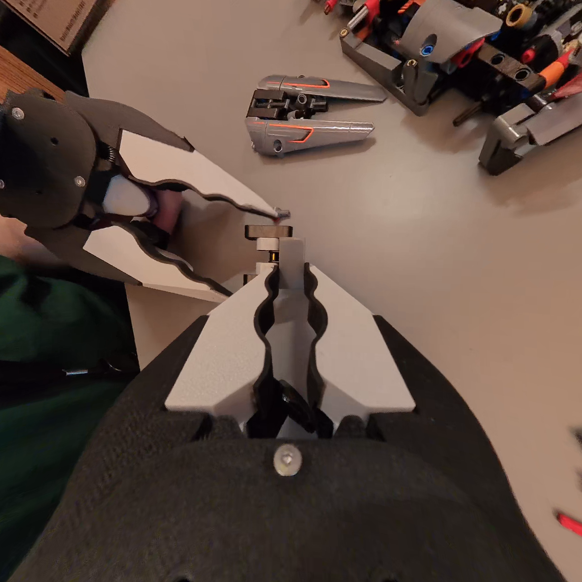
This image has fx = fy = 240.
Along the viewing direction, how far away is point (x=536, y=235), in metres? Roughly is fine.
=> 0.13 m
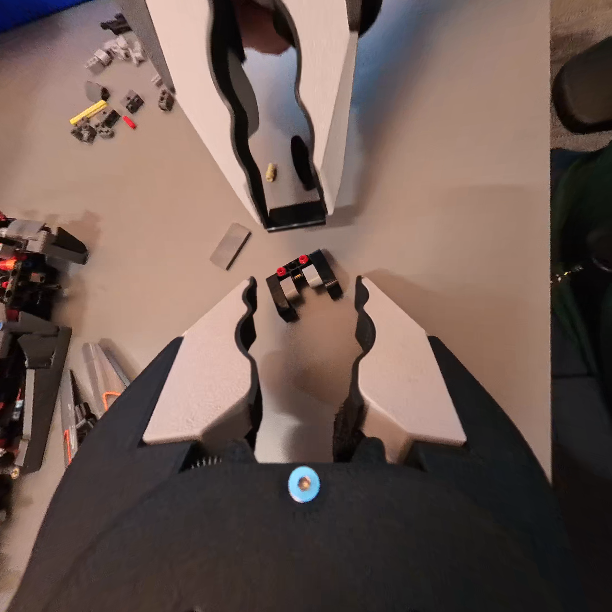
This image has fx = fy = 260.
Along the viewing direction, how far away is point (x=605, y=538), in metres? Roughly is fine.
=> 0.15 m
